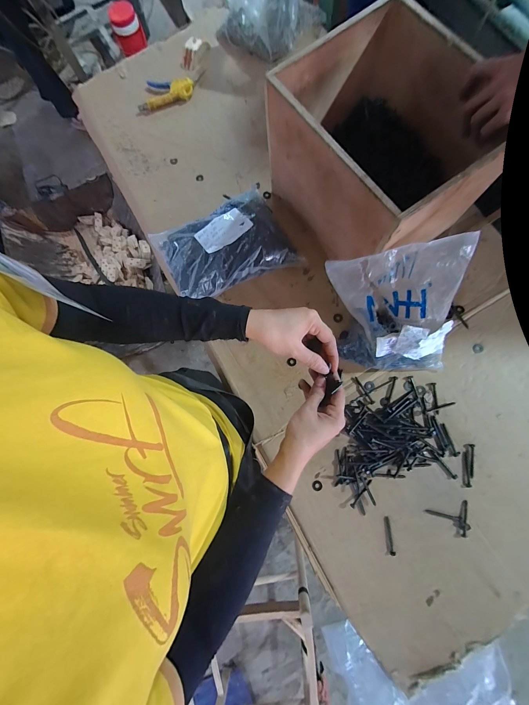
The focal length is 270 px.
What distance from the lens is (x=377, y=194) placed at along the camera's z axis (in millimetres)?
366

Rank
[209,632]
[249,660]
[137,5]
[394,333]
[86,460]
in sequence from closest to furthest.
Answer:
1. [86,460]
2. [209,632]
3. [394,333]
4. [249,660]
5. [137,5]

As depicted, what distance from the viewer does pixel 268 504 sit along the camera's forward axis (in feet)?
1.104

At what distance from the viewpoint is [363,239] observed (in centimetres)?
44.7

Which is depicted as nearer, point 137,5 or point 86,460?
point 86,460

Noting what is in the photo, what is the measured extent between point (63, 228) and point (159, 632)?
197.0 cm

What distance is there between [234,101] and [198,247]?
454mm

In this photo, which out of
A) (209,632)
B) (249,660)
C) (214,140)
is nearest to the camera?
(209,632)

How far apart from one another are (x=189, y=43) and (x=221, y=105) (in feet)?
0.633

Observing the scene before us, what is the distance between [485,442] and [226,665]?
55.10 inches

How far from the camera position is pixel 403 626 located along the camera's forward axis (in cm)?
47.1

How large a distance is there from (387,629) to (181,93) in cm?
126.2

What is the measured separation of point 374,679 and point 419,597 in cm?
14.3

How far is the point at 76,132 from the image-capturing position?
69.14 inches

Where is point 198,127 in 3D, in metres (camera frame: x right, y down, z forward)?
(-0.173, -0.586, 0.708)

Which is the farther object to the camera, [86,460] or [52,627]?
[86,460]

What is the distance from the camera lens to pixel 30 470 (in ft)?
0.484

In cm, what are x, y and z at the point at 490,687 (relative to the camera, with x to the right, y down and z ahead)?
(37.4, 55.4, 44.9)

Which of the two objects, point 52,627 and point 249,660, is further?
point 249,660

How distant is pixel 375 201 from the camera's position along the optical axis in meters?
0.375

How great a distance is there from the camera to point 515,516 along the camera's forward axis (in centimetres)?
49.4

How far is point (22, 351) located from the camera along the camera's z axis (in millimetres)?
169

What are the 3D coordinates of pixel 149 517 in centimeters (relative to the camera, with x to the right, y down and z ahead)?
(-7.9, 11.4, 18.7)
